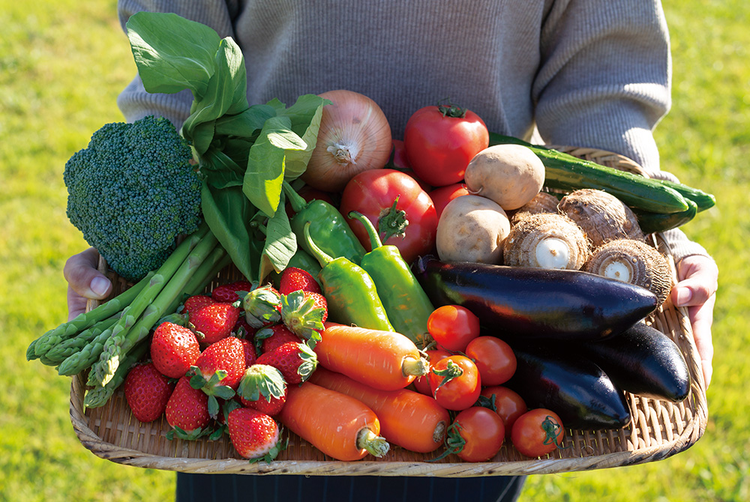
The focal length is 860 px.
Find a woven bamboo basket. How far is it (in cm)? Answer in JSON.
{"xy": [299, 457], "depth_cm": 58.4}
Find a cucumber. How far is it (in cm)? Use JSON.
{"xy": [602, 179], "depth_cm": 71.6}
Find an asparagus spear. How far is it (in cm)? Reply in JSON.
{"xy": [153, 310], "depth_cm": 61.2}
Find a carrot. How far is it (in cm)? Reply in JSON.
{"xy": [395, 412], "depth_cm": 58.8}
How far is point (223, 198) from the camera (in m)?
0.662
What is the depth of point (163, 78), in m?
0.623
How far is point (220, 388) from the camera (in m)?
0.570
